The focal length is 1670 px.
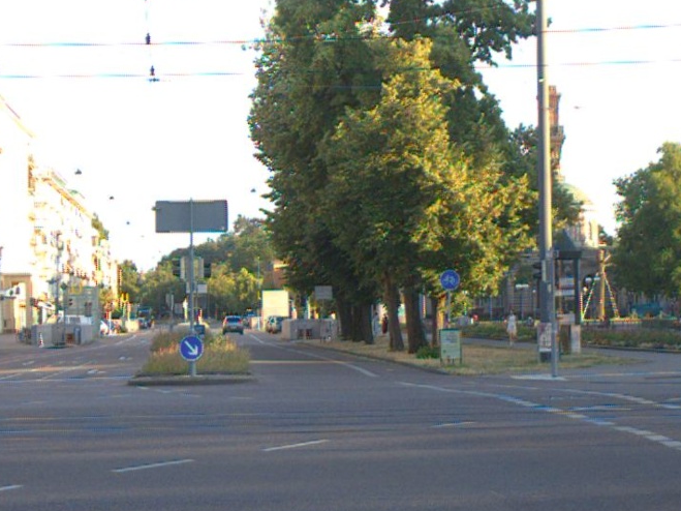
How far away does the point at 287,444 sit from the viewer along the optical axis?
65.8 ft

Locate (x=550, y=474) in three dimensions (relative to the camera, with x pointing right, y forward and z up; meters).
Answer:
(2.11, 16.88, -2.10)

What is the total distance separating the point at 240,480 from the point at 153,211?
30210 millimetres

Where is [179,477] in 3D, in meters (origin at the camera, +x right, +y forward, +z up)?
(-1.61, 16.52, -2.10)

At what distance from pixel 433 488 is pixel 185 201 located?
31115 millimetres

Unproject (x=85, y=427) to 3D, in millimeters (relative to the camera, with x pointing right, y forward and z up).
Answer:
(-3699, 23994, -2382)

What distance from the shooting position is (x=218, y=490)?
15.4 m

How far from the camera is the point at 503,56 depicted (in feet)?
226

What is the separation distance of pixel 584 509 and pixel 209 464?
16.3 ft

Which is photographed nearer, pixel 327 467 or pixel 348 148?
pixel 327 467

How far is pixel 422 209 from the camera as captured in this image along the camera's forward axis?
5767cm

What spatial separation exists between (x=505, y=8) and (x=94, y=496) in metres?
55.8

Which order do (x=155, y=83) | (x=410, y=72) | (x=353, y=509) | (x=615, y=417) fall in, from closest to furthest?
(x=353, y=509) → (x=615, y=417) → (x=155, y=83) → (x=410, y=72)

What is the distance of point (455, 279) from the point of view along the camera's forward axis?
5251 cm

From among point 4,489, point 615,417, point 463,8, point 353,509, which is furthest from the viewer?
point 463,8

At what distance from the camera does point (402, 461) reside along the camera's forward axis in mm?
18106

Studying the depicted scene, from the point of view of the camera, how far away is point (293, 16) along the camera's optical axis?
68802 millimetres

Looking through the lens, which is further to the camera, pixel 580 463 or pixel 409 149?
pixel 409 149

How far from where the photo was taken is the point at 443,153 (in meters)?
60.0

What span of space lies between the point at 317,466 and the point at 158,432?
546 cm

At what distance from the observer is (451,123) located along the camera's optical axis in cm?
6756

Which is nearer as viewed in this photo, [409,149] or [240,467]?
[240,467]

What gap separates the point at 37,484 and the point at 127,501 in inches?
61.2
